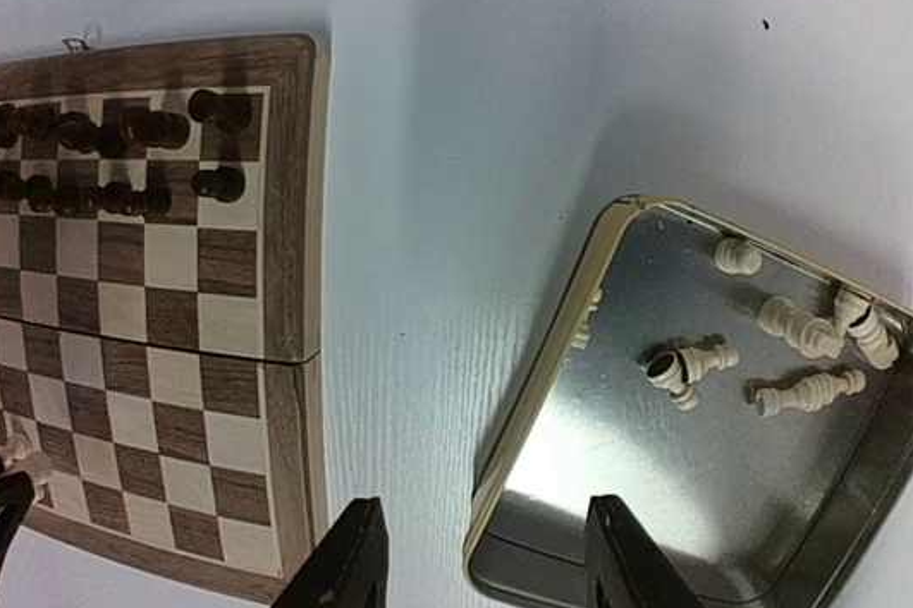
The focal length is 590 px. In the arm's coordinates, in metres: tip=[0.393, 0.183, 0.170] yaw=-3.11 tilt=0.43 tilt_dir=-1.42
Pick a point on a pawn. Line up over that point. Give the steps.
Pawn: pixel (220, 184)
Spot straight below the gripper: (506, 325)
Gap right in the picture ~ -0.116 m
Gap up in the picture ~ 0.065 m
Picture right, in the arm's axes = (cos(yaw), sin(yaw)) = (cos(-3.11), sin(-3.11)) = (-1.000, -0.032)
Picture up, in the arm's axes = (-sin(yaw), cos(yaw)) = (0.032, -1.000)
Move = gap right * picture right + gap up * picture up = -0.116 * (-1.000, -0.032) + 0.065 * (0.032, -1.000) = (0.118, -0.061) m
Goal = tip + move = (0.393, 0.183) + (0.118, -0.061) = (0.511, 0.122) m
Length of the move = sqrt(0.118**2 + (-0.061)**2) = 0.133 m
Lined up already (within 0.02 m)? 0.133 >= 0.02, so no
